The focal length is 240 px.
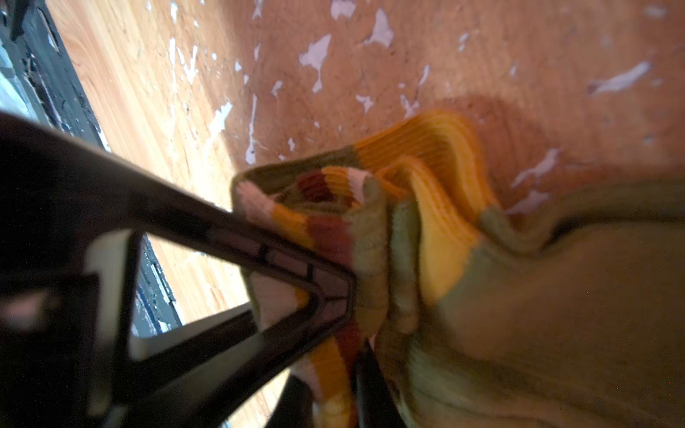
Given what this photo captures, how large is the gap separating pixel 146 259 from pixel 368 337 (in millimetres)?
218

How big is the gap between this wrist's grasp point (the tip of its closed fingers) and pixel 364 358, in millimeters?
22

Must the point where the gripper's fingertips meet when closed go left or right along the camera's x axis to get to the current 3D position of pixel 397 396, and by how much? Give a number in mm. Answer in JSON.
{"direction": "right", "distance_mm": 23}

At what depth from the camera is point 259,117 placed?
104 millimetres

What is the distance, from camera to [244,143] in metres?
0.11

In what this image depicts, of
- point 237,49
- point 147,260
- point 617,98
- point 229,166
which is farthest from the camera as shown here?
point 147,260

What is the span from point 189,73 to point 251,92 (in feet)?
0.14

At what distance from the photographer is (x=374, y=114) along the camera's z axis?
80 mm

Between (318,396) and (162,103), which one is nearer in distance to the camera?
(318,396)

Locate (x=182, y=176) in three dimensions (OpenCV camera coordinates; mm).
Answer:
(-91, -17, 143)

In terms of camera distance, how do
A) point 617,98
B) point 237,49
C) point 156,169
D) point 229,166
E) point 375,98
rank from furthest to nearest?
point 156,169, point 229,166, point 237,49, point 375,98, point 617,98

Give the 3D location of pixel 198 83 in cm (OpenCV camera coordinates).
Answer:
(-6.6, -5.6, 11.6)

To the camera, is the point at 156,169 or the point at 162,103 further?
the point at 156,169

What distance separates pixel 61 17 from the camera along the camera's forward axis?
16.5cm

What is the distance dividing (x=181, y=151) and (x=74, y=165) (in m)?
0.12

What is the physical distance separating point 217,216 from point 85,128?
243mm

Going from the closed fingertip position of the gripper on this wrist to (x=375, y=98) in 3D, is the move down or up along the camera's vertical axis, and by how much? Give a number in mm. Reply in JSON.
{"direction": "up", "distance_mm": 84}

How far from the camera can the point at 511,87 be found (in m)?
0.06

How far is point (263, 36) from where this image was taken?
9.3 cm

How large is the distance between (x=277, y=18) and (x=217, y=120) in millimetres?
52

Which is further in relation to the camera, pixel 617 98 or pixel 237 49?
pixel 237 49

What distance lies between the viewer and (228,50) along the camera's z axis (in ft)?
0.34

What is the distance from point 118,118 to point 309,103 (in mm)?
156

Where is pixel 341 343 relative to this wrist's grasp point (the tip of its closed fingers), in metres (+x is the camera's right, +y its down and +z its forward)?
(0.003, -0.011, -0.022)

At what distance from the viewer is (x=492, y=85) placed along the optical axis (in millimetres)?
63

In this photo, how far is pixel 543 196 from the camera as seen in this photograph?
0.211ft

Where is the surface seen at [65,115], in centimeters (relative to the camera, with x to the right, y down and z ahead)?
(-23.8, -7.5, 21.1)
